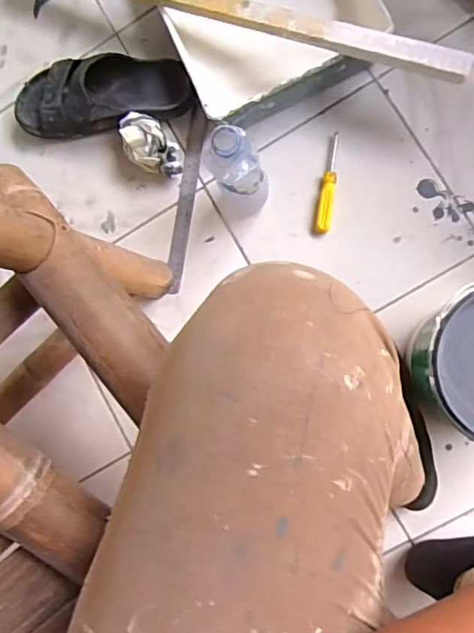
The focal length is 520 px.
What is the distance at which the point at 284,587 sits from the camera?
27.0cm

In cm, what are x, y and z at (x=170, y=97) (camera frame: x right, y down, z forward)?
(-10.1, -33.6, 80.4)

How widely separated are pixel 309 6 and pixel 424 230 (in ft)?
1.240

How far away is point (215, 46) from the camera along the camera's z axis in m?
0.811

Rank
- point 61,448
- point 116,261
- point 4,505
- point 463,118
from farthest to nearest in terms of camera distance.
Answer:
point 61,448 → point 463,118 → point 116,261 → point 4,505

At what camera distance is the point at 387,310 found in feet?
2.430

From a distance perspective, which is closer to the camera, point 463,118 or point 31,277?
point 31,277

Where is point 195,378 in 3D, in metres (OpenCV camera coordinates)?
(-0.022, 0.034, 0.283)

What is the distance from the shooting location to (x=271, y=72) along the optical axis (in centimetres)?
79.3

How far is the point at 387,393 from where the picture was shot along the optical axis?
1.017ft

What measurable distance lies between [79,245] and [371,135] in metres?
0.499

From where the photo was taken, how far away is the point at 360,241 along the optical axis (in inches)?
30.40

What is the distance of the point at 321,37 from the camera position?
0.695 meters

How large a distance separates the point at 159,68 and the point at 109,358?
0.529 meters

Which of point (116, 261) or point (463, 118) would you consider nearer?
point (116, 261)

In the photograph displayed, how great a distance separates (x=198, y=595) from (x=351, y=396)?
13.0 centimetres

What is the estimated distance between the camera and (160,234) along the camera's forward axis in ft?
2.710

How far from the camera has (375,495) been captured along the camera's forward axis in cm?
30.6

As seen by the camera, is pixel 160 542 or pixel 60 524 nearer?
pixel 160 542

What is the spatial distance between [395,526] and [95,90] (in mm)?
797

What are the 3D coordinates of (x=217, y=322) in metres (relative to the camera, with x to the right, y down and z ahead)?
(-0.011, 0.003, 0.292)

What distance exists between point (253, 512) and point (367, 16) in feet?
2.482

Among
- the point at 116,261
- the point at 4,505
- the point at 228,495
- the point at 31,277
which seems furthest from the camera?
the point at 116,261
